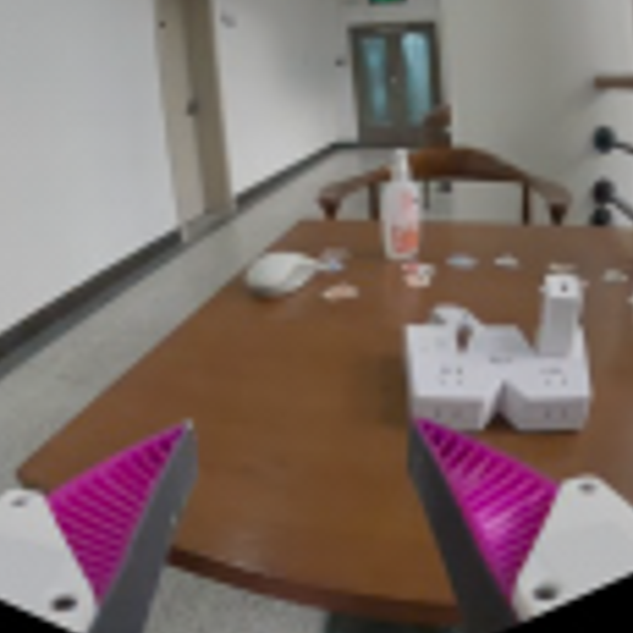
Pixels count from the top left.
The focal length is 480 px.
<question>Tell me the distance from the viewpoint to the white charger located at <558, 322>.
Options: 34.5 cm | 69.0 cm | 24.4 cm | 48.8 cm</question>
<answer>34.5 cm</answer>
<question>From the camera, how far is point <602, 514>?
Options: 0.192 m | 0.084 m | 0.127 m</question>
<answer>0.084 m</answer>
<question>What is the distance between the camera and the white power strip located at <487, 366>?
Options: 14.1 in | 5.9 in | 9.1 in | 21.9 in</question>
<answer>14.1 in</answer>
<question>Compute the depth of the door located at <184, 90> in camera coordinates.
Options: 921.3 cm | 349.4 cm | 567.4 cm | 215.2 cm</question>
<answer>349.4 cm</answer>
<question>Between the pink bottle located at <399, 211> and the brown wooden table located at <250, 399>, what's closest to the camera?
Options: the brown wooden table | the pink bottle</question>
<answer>the brown wooden table</answer>
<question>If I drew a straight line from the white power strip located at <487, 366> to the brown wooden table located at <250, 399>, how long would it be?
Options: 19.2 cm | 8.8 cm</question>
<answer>19.2 cm</answer>
